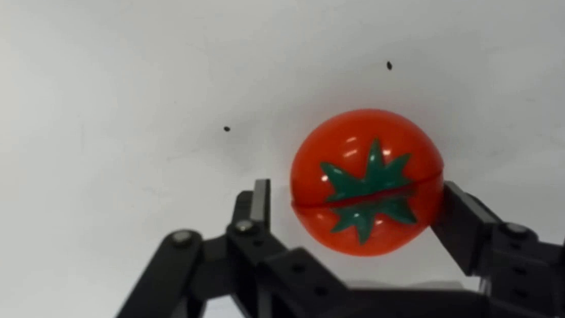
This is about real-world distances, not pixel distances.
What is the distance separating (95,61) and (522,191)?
0.217 meters

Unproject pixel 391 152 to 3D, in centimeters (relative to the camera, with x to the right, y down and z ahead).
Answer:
(4.1, -0.3, 14.2)

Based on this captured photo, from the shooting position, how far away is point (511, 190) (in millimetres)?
173

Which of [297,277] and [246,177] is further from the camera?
[246,177]

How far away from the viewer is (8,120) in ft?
0.676

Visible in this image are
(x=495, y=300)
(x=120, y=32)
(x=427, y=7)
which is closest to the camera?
(x=495, y=300)

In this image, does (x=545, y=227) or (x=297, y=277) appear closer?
(x=297, y=277)

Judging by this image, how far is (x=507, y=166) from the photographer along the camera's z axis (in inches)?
6.73

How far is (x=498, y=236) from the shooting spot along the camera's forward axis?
0.118m

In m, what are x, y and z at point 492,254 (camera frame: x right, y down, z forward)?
(0.058, 0.026, 0.103)

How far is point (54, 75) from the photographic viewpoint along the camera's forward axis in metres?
0.197

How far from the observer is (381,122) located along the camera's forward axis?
0.476 feet

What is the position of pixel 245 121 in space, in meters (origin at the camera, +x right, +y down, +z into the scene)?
(-0.018, -0.019, 0.186)

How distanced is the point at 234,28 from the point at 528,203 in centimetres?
15.9

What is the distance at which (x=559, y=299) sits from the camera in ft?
0.382

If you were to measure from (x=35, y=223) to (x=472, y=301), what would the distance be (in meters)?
0.227

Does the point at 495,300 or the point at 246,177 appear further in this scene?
the point at 246,177

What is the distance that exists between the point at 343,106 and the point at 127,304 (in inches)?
4.94

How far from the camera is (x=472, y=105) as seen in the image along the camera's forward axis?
168 millimetres

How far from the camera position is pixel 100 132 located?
0.200 metres

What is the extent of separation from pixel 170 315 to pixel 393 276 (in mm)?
135

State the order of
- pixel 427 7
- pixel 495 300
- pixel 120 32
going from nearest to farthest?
pixel 495 300 < pixel 427 7 < pixel 120 32

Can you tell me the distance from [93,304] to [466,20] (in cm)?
24.8
